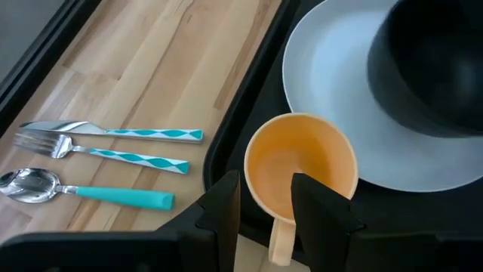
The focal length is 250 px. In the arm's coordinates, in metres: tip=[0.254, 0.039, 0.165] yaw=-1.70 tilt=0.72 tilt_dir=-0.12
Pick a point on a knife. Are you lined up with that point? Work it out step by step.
Knife: at (66, 127)
Going straight down, the gripper lands at: (255, 211)
Offset right in the picture ≈ -0.232 m
Offset up in the picture ≈ 0.099 m
Picture right, in the arm's axes = (cos(yaw), sin(yaw)) = (cos(-1.70), sin(-1.70)) = (-0.129, -0.992)
Picture up, in the arm's axes = (-sin(yaw), cos(yaw)) = (0.992, -0.129)
Move = offset right × picture right + offset up × picture up = -0.232 × (-0.129, -0.992) + 0.099 × (0.992, -0.129) = (0.128, 0.217) m
Goal = tip + move = (0.254, 0.039) + (0.128, 0.217) = (0.382, 0.256) m
Length of the move = √(0.128² + 0.217²) = 0.252 m
Lined up (within 0.02 m)? 0.252 ≥ 0.02, so no
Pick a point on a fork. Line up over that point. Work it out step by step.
Fork: at (50, 144)
Going straight down, the gripper lands at: (255, 211)
Offset right in the picture ≈ -0.245 m
Offset up in the picture ≈ 0.077 m
Picture right, in the arm's axes = (cos(yaw), sin(yaw)) = (cos(-1.70), sin(-1.70)) = (-0.129, -0.992)
Picture up, in the arm's axes = (-sin(yaw), cos(yaw)) = (0.992, -0.129)
Move = offset right × picture right + offset up × picture up = -0.245 × (-0.129, -0.992) + 0.077 × (0.992, -0.129) = (0.108, 0.233) m
Goal = tip + move = (0.254, 0.039) + (0.108, 0.233) = (0.362, 0.272) m
Length of the move = √(0.108² + 0.233²) = 0.257 m
Lined up before moving (within 0.02 m)? 0.257 ≥ 0.02, so no
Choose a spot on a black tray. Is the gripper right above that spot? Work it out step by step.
Black tray: at (443, 211)
Going straight down, the gripper lands at: (255, 211)
Offset right in the picture ≈ 0.199 m
Offset up in the picture ≈ -0.002 m
Picture right, in the arm's axes = (cos(yaw), sin(yaw)) = (cos(-1.70), sin(-1.70)) = (-0.129, -0.992)
Picture up, in the arm's axes = (-sin(yaw), cos(yaw)) = (0.992, -0.129)
Move = offset right × picture right + offset up × picture up = 0.199 × (-0.129, -0.992) + (-0.002) × (0.992, -0.129) = (-0.028, -0.197) m
Goal = tip + move = (0.254, 0.039) + (-0.028, -0.197) = (0.226, -0.158) m
Length of the move = √((-0.028)² + (-0.197)²) = 0.199 m
Lined up (within 0.02 m)? 0.199 ≥ 0.02, so no
